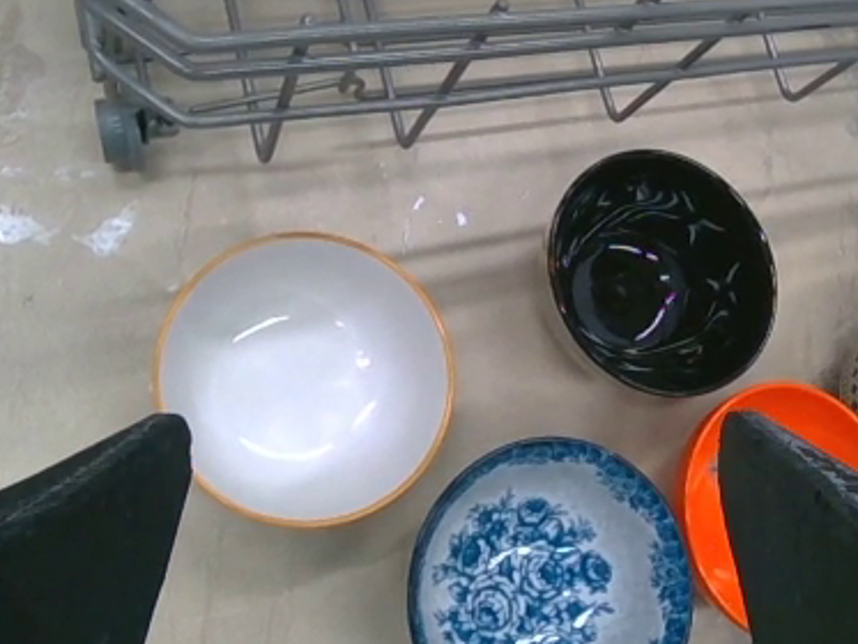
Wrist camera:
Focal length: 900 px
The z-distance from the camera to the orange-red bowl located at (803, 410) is 41.5 centimeters.
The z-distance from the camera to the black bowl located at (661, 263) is 44.1 centimeters.
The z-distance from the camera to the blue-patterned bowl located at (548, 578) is 39.2 centimeters.
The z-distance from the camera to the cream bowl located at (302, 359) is 37.2 centimeters.
